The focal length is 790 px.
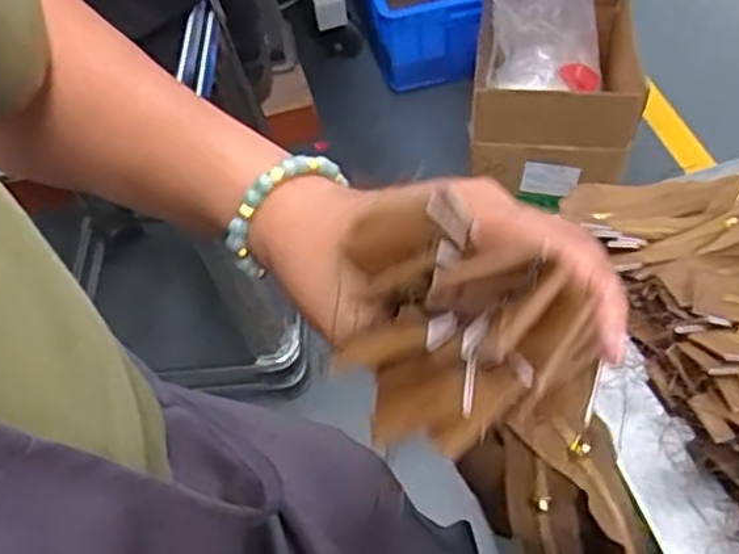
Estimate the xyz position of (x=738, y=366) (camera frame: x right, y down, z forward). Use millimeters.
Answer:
(236, 58, 497)

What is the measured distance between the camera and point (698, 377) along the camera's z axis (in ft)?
1.656

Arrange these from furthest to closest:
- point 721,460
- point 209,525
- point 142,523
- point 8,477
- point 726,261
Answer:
1. point 726,261
2. point 721,460
3. point 209,525
4. point 142,523
5. point 8,477

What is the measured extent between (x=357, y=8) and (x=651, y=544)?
1389mm

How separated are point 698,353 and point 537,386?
0.325 meters

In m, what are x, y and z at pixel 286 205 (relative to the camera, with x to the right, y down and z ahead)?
(-0.032, -0.028, 0.310)

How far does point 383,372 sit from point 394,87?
1.463 m

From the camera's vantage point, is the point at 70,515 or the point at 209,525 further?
the point at 209,525

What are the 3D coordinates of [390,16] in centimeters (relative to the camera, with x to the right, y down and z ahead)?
(4.0, -48.7, 148.3)

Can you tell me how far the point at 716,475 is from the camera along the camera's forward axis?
19.84 inches

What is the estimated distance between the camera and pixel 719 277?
0.548 meters

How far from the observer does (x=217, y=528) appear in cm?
23.3

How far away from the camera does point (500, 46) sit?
1279mm

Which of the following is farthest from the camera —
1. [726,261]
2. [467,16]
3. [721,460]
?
[467,16]

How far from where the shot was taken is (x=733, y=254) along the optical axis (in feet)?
1.879

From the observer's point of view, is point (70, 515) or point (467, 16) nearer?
point (70, 515)

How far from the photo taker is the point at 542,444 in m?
0.318

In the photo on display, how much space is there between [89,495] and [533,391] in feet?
0.394

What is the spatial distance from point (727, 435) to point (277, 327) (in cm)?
73.5

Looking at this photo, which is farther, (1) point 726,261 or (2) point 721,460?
(1) point 726,261

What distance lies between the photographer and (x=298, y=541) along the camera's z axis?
369 mm

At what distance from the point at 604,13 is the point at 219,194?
4.245 ft

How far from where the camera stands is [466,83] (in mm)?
1533
